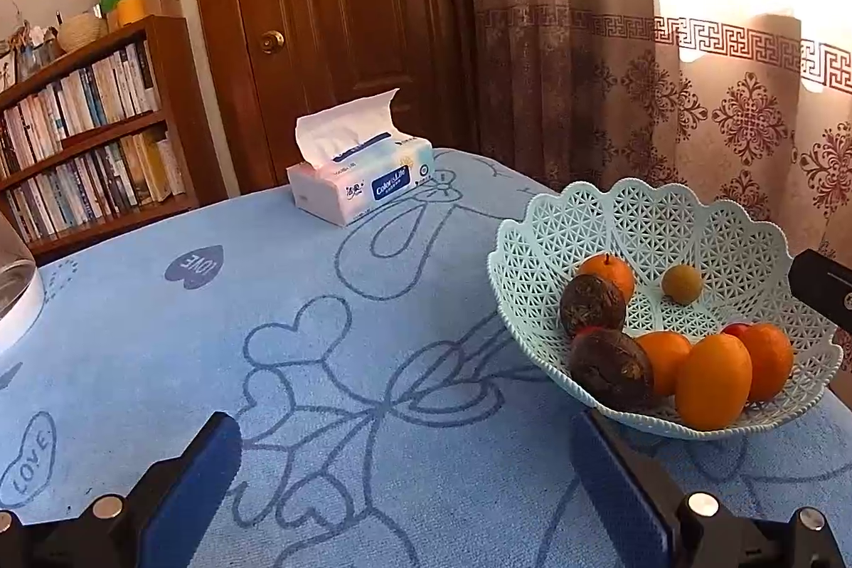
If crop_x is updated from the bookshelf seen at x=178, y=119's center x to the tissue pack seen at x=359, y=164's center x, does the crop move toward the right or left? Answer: right
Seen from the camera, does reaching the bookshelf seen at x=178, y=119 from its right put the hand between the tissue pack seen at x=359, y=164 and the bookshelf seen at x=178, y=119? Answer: yes
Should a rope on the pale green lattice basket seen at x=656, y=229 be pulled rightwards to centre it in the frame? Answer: no
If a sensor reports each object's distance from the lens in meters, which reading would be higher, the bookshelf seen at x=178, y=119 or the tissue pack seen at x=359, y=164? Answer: the bookshelf
